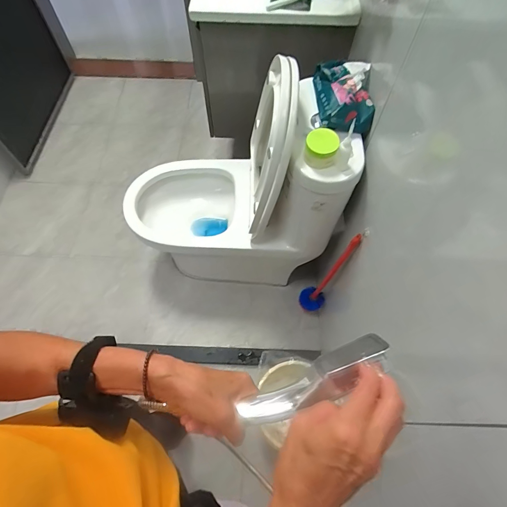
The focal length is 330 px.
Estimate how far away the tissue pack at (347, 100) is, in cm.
81.1
